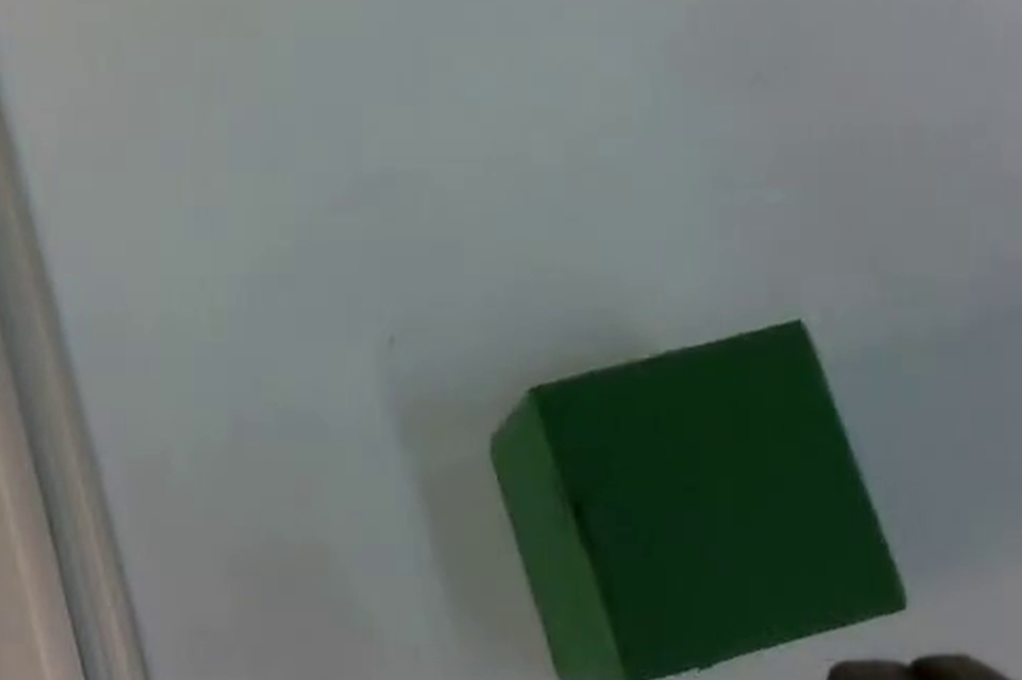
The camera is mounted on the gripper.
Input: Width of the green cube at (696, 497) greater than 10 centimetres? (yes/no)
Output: No
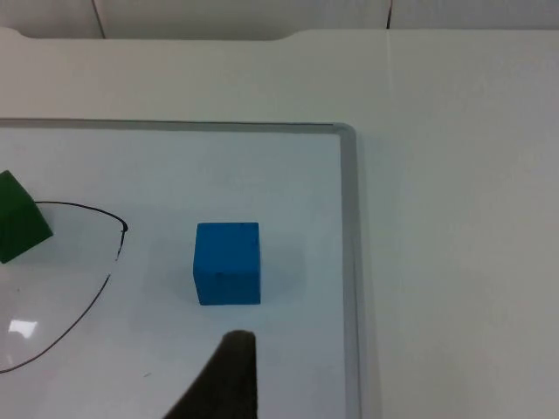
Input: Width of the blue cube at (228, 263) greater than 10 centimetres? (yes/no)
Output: No
